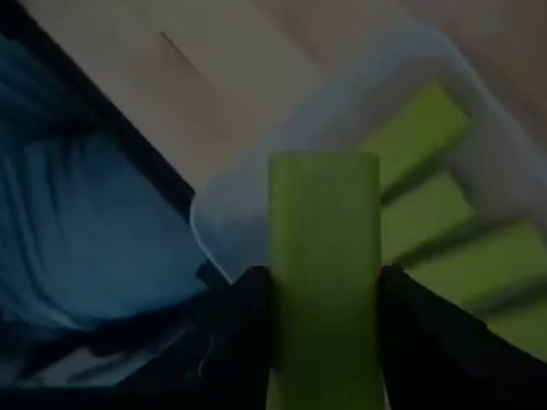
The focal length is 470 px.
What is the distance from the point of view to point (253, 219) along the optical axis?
0.869 ft

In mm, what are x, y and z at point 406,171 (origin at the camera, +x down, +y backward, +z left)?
(-15, -208, -59)

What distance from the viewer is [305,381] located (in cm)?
9.3

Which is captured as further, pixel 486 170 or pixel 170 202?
pixel 170 202

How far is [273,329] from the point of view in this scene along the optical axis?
9.3 centimetres

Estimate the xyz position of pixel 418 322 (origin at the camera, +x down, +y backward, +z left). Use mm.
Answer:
(19, -75, -23)

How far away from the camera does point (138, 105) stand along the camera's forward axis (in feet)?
0.902

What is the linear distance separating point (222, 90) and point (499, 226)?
0.152m

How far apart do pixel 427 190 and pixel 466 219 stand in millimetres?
22

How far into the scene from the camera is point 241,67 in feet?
0.786

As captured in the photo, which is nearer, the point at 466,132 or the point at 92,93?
the point at 466,132

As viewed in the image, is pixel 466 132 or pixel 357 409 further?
pixel 466 132

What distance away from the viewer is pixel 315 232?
0.097 metres

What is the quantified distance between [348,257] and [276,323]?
0.020 meters

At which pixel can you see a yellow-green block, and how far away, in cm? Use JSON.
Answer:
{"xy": [322, 229], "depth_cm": 9.8}

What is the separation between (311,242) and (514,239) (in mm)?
133

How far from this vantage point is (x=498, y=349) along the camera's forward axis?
0.065m

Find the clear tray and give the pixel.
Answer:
(245, 170)

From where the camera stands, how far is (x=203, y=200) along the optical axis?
10.89 inches
